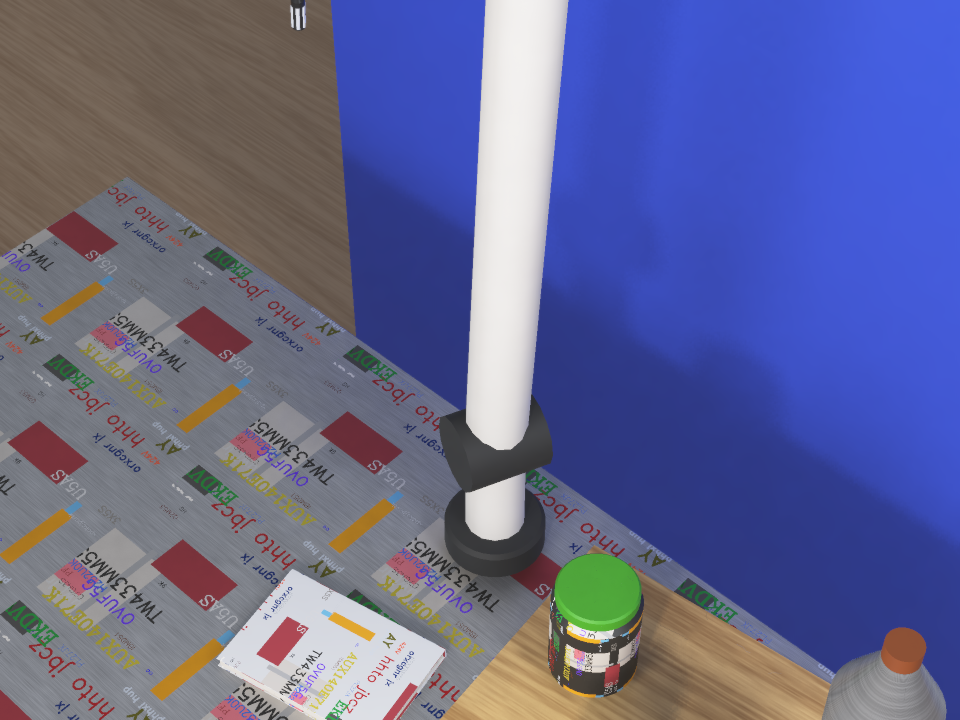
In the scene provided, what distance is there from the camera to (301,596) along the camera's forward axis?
1697 mm

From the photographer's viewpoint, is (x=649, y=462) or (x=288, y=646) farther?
(x=649, y=462)

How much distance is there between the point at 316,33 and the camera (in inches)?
134.43

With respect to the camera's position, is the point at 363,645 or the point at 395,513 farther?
the point at 395,513

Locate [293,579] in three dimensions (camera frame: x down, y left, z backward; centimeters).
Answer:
(20.8, 17.7, -171.0)

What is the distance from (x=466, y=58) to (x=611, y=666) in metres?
0.830

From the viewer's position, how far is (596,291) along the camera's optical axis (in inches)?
86.69

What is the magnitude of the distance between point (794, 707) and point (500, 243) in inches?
21.16

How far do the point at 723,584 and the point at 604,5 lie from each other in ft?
2.756

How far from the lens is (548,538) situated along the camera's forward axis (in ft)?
5.769

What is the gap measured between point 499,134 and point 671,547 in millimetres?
1204

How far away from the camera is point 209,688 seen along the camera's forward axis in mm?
1643

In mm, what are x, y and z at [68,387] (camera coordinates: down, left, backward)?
(29, 432, -1892)

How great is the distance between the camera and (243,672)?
5.382 feet

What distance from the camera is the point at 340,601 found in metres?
1.693

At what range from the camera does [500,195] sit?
1.355 m

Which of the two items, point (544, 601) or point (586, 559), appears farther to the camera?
point (544, 601)

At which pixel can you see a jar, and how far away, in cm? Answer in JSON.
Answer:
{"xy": [595, 625], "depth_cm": 154.9}
